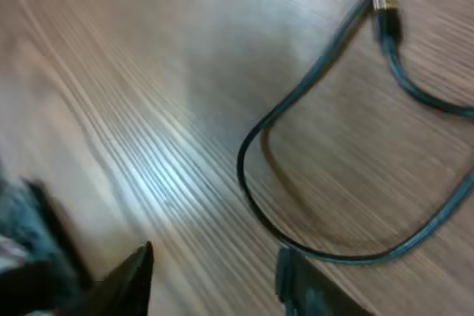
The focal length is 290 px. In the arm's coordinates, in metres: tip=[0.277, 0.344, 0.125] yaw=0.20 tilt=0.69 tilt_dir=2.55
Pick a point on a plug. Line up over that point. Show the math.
Plug: pixel (384, 17)
Spot straight below the gripper: (310, 211)
Gap right in the image ≈ 0.050 m
Gap up in the image ≈ 0.132 m
Image right, in the arm's axes = (cos(yaw), sin(yaw)) = (cos(0.20), sin(0.20)) = (0.980, 0.199)
Image up, in the arm's axes = (-sin(yaw), cos(yaw)) = (-0.199, 0.980)
Move = gap right × image right + gap up × image up = 0.050 × (0.980, 0.199) + 0.132 × (-0.199, 0.980) = (0.023, 0.139) m
Goal = tip + move = (0.277, 0.344) + (0.023, 0.139) = (0.300, 0.483) m
Length of the move = √(0.023² + 0.139²) = 0.141 m
Lined up before the move (within 0.02 m)? 0.141 ≥ 0.02, so no
